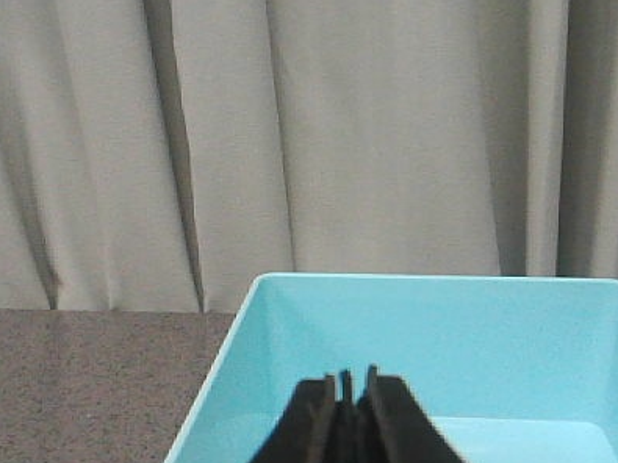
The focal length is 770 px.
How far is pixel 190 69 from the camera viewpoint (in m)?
0.626

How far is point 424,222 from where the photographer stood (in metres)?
0.649

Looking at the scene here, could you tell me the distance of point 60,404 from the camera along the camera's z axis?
55.2cm

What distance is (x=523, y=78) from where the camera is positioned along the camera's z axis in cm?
62.6

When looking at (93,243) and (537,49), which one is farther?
(93,243)

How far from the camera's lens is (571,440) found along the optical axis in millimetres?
479

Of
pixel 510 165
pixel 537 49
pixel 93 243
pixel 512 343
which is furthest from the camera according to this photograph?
pixel 93 243

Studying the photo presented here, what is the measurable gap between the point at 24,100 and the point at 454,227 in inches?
14.86

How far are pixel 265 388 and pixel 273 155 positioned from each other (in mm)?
236

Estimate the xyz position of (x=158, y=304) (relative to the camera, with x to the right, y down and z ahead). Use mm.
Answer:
(-137, 67, 710)

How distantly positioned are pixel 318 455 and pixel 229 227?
582 millimetres

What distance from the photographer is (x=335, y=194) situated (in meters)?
0.672

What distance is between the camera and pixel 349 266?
690 millimetres

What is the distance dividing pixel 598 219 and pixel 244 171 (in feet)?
1.016

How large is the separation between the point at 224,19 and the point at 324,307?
254 mm

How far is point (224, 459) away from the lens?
0.374 m

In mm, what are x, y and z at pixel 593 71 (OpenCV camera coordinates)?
(235, -132, 628)

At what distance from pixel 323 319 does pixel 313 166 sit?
203 millimetres

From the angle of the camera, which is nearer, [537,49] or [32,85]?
[537,49]

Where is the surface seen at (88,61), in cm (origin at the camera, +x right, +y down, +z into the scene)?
(-17.7, -13.6, 63.5)

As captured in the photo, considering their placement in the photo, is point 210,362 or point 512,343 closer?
point 512,343

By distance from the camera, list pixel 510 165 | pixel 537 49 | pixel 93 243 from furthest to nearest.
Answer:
pixel 93 243
pixel 510 165
pixel 537 49

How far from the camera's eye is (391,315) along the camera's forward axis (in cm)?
49.3
